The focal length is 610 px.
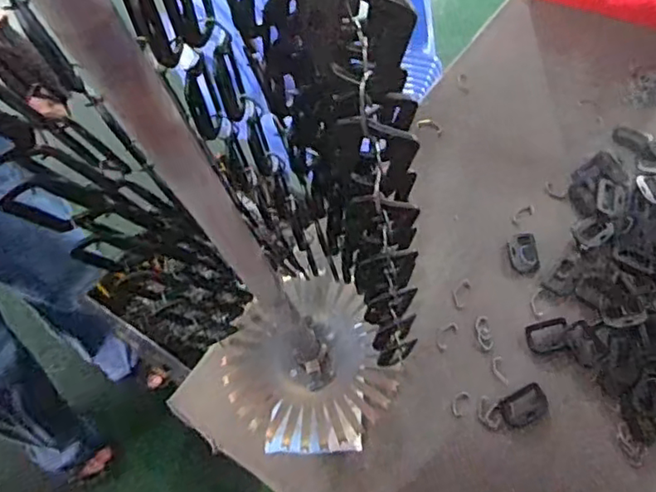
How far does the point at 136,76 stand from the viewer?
0.28m

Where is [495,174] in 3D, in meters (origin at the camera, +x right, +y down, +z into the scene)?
(0.270, -0.114, 0.940)

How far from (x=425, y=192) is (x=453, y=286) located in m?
0.15

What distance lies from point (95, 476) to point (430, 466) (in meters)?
0.92

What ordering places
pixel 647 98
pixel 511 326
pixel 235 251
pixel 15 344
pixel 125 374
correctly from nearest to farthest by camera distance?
pixel 235 251 → pixel 511 326 → pixel 647 98 → pixel 15 344 → pixel 125 374

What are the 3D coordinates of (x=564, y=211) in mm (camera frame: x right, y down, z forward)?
(358, -52, 875)

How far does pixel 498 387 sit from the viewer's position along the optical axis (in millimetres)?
780

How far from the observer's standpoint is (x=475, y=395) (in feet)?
2.57

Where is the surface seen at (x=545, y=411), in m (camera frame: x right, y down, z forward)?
(0.281, 0.214, 0.757)

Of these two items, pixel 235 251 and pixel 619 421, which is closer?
pixel 235 251

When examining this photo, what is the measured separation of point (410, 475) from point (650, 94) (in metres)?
0.72

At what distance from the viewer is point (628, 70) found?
0.97 m

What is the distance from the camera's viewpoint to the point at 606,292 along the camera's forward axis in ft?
2.63

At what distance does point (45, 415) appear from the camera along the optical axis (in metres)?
1.26

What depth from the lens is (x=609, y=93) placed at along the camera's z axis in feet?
3.19

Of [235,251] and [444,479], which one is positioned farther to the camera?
[444,479]

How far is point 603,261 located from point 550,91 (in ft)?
1.12

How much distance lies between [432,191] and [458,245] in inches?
3.77

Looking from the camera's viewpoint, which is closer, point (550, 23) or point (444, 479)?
point (444, 479)

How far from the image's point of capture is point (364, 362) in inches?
29.47

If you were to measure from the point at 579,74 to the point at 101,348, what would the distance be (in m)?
1.13

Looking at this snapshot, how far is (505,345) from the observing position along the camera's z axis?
80.4 centimetres

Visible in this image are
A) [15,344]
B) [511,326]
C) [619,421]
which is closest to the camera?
[619,421]
